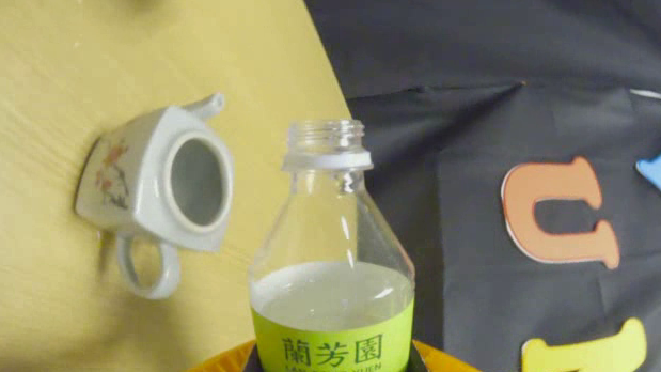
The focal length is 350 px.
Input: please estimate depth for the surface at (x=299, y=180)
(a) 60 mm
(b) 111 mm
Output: b
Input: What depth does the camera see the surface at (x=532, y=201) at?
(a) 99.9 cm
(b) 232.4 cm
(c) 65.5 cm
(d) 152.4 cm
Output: c
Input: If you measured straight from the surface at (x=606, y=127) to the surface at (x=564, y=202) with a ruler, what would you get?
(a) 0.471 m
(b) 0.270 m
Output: b
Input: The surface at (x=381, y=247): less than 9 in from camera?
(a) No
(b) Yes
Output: b
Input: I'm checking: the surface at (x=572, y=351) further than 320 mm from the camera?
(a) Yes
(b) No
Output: a
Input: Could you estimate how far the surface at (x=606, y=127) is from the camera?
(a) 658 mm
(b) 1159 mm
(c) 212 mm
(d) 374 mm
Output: a
